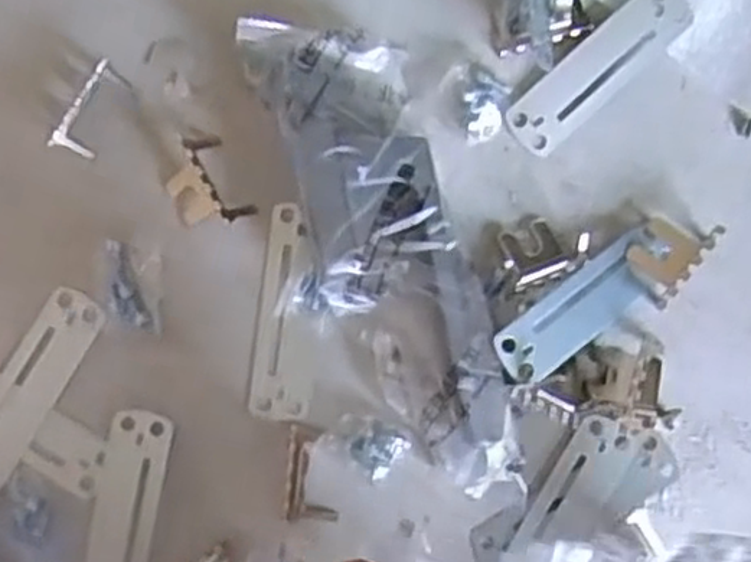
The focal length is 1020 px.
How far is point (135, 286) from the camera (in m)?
0.448
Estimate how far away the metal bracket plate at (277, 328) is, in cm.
45.3
